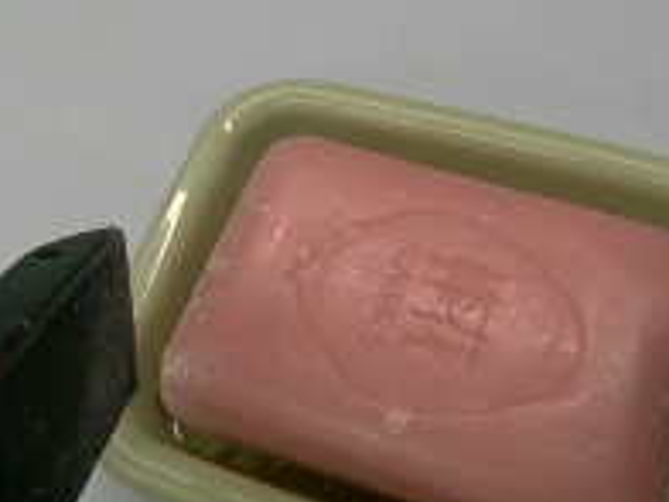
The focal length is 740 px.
Measure the point at (x=435, y=452) to the pale green soap dish near (x=360, y=117), straight line.
a) 6.8 centimeters b) 12.1 centimeters
a) 6.8 centimeters
Which of the pale green soap dish near (x=360, y=117) or the point at (x=435, y=452) is the shorter distance from the camera?
a) the pale green soap dish near (x=360, y=117) b) the point at (x=435, y=452)
b) the point at (x=435, y=452)
Relative to the camera, is the point at (x=609, y=315) farther off than the point at (x=445, y=73)?
a) Yes b) No
b) No
The point at (x=315, y=322) closer than 20 centimeters to the lens?
a) Yes b) No
a) Yes
What distance separates the point at (x=138, y=431) from the point at (x=503, y=367)?
a) 13.0 centimeters b) 2.7 centimeters c) 6.0 centimeters
c) 6.0 centimeters
